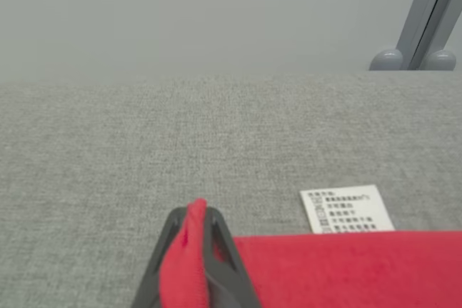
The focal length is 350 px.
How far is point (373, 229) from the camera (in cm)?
11.2
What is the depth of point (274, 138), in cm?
14.9
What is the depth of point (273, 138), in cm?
14.9
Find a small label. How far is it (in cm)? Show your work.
Location: (345, 209)
Opposite edges: (307, 213), (385, 207)
Apparent size = √((385 − 307)² + (213 − 207)²) = 78 px
Actual size ≈ 2.7 cm
Depth = focal length × actual size / apparent size = 350 × 2.7 / 78 = 12.1 cm
